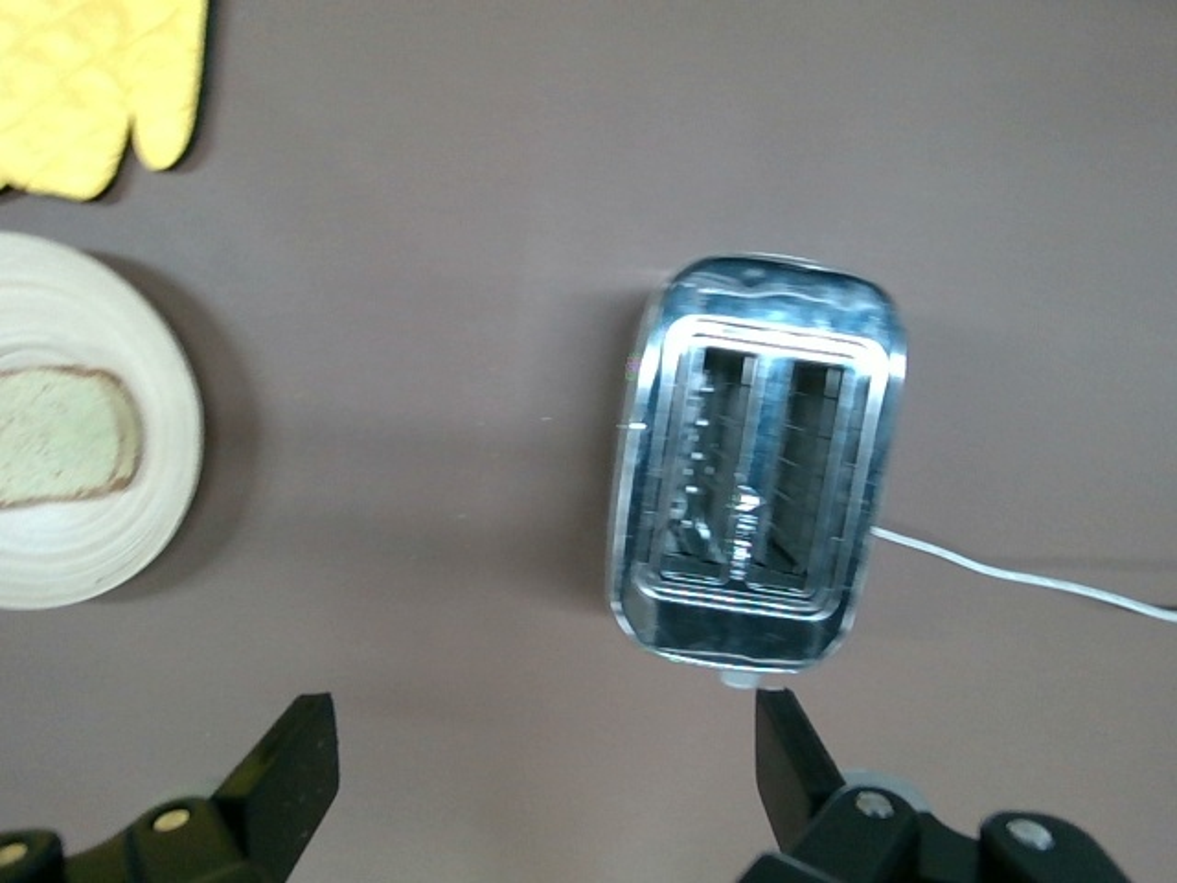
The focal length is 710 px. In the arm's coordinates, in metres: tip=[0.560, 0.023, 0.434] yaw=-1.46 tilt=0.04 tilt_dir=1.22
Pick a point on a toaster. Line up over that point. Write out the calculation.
Toaster: at (764, 479)
Where the gripper would land: (593, 464)
Gap right in the picture ≈ 0.106 m
Gap up in the picture ≈ 0.012 m (as if seen from straight overhead; perspective puts the point's pixel below the landing spot)
Picture right, in the arm's axes = (cos(yaw), sin(yaw)) = (cos(-1.46), sin(-1.46)) = (0.111, -0.994)
Picture up, in the arm's axes = (-sin(yaw), cos(yaw)) = (0.994, 0.111)
Move = gap right * picture right + gap up * picture up = 0.106 * (0.111, -0.994) + 0.012 * (0.994, 0.111) = (0.024, -0.104) m
Goal = tip + move = (0.560, 0.023) + (0.024, -0.104) = (0.584, -0.081) m
Length of the move = sqrt(0.024^2 + (-0.104)^2) = 0.107 m
Lined up before the move (within 0.02 m)? 0.107 >= 0.02, so no
